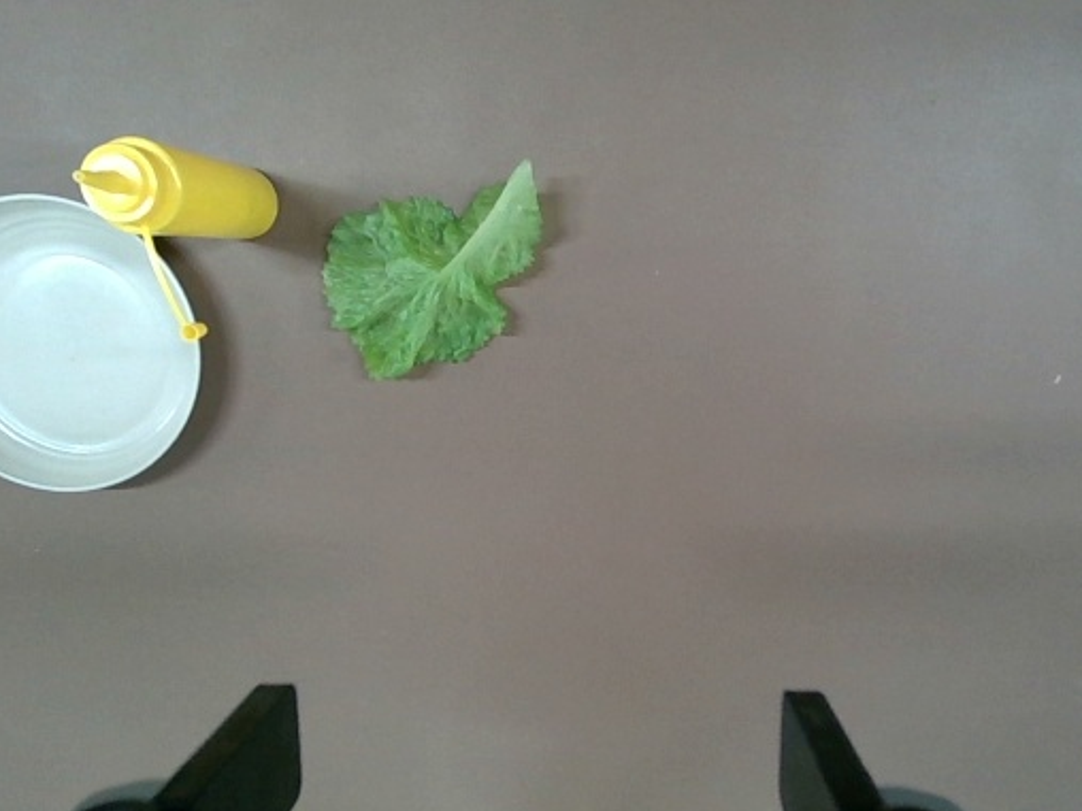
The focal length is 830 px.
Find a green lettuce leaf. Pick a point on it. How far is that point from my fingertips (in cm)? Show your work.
Where the fingertips would meet: at (548, 710), depth ≈ 16.4 cm
Green lettuce leaf: at (433, 277), depth ≈ 53.5 cm
Ahead = object depth - fingertip depth = 53.5 - 16.4 = 37.1 cm
Right of the fingertips ≈ -9.9 cm
Down from the fingertips ≈ -14.6 cm
Straight-line distance = sqrt(ahead^2 + right^2 + down^2) = sqrt(37.1^2 + (-9.9)^2 + (-14.6)^2) = 41.1 cm
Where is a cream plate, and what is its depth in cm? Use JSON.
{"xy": [52, 339], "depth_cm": 56.2}
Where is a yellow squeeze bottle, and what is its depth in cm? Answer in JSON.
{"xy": [184, 190], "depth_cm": 41.8}
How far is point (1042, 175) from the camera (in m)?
0.538
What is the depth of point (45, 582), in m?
0.602
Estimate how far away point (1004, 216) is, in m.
0.543
